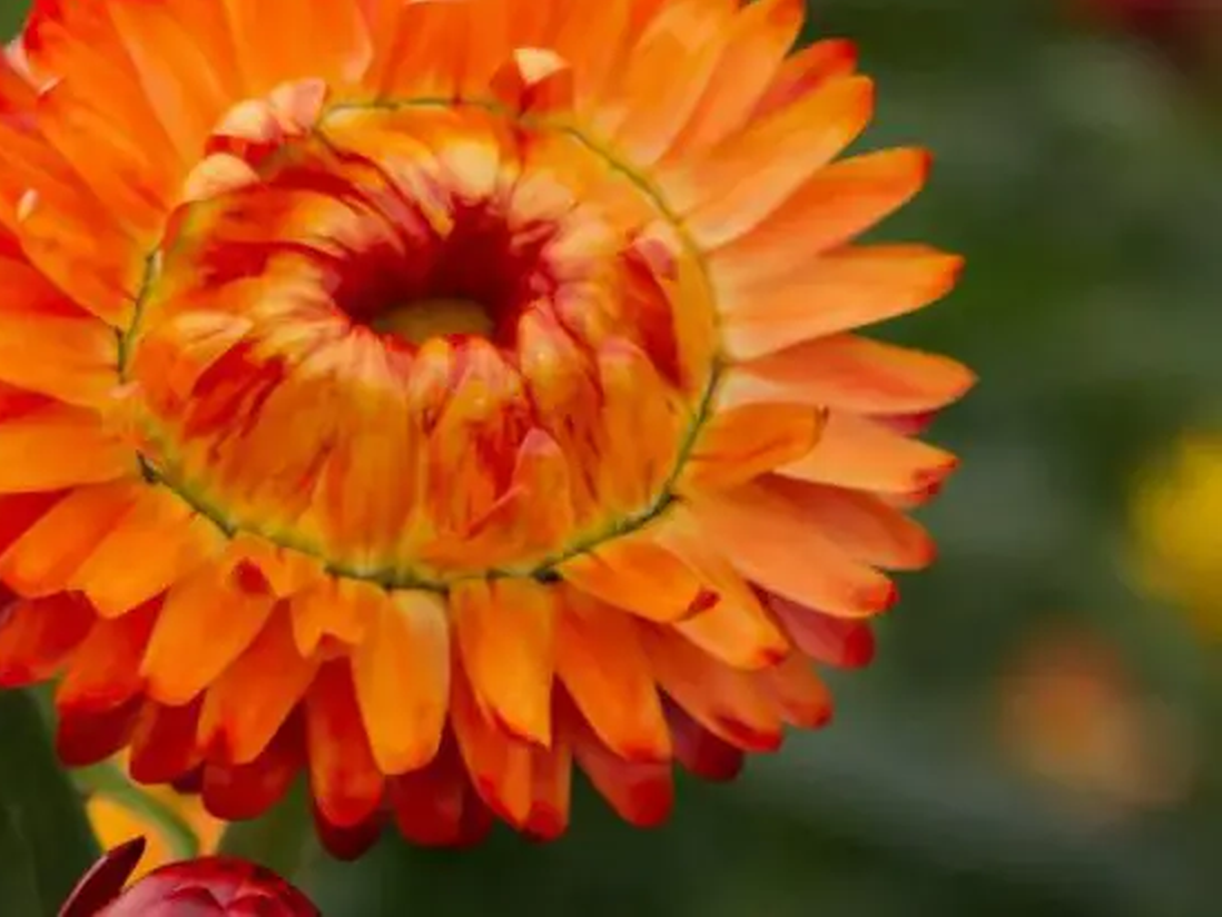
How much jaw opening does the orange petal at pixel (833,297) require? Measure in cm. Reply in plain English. The width of the orange petal at pixel (833,297) is 0.4 centimetres.
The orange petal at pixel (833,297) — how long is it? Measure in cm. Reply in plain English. The longest measurement of the orange petal at pixel (833,297) is around 1.3 centimetres.
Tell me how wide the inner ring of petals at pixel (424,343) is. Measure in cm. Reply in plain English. To grasp the inner ring of petals at pixel (424,343), the gripper must open about 3.0 centimetres.
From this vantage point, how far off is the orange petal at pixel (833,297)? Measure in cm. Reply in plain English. Measured from the camera, the orange petal at pixel (833,297) is 20.1 centimetres away.
